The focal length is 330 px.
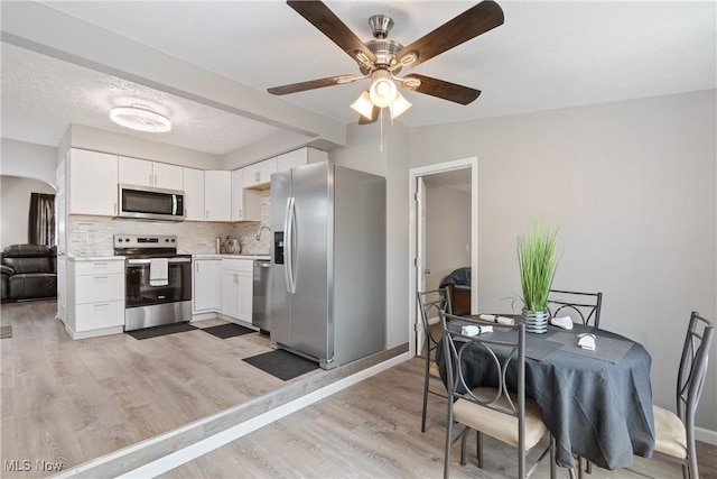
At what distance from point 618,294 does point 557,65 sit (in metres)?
1.70

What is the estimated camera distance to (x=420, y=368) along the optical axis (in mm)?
3371

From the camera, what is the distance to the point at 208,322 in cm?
469

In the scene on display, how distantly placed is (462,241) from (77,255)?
18.9 ft

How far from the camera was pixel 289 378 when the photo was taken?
2723 mm

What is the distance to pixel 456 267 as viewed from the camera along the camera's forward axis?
6.00 metres

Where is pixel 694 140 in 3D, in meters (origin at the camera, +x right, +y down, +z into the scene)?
(2.26, -0.66, 2.24)

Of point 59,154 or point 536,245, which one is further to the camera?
point 59,154

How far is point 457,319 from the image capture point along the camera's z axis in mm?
1782

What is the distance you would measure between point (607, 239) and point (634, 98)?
1042mm

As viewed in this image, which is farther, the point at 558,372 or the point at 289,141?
the point at 289,141

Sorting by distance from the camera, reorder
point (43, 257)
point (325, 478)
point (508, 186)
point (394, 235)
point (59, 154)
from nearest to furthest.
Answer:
point (325, 478) → point (508, 186) → point (394, 235) → point (59, 154) → point (43, 257)

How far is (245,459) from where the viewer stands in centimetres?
197

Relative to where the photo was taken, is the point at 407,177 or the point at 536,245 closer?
the point at 536,245

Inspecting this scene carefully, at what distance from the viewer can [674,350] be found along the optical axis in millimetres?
2301

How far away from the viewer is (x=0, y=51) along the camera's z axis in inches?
92.5

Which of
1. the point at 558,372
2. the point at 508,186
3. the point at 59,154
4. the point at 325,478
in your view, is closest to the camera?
the point at 558,372

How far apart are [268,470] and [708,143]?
3.43m

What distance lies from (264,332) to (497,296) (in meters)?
2.69

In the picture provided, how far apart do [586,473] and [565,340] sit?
0.76m

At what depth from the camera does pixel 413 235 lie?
145 inches

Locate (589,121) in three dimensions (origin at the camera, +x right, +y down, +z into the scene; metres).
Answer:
(1.80, -0.92, 2.60)

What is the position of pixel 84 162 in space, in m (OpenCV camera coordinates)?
(-3.25, -0.92, 3.96)
